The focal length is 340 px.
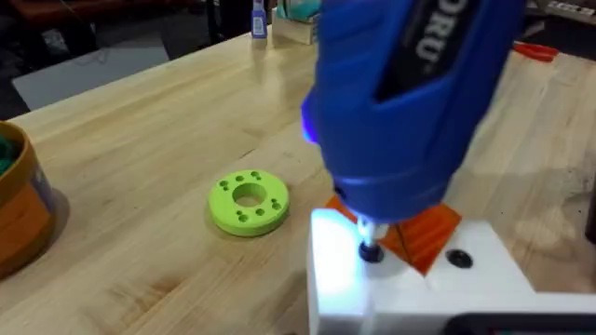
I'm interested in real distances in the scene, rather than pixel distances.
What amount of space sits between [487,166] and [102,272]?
47.9 cm

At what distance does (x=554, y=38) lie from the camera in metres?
0.849

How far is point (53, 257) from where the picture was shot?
1.092ft

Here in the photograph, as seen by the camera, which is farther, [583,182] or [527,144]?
[527,144]

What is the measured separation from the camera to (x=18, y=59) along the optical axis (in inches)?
91.62

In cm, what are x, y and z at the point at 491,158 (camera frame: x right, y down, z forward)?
(27.5, -1.7, 47.7)

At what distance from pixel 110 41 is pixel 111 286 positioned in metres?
1.661

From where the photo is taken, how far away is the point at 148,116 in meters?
0.523

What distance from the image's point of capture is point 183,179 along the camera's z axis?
42.3cm

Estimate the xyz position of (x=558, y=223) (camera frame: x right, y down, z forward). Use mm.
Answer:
(303, 61, 391)

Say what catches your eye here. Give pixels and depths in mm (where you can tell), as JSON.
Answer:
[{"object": "green disc", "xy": [249, 201], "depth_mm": 394}, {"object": "orange wedge", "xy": [420, 232]}]

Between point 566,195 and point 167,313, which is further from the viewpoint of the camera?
point 566,195

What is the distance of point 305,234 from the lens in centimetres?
36.5

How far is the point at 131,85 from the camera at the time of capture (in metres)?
0.592

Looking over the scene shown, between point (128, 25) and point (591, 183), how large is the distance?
2082mm

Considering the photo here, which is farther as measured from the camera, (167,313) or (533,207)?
(533,207)

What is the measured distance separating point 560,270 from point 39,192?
1.692 ft

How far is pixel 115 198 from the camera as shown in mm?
394
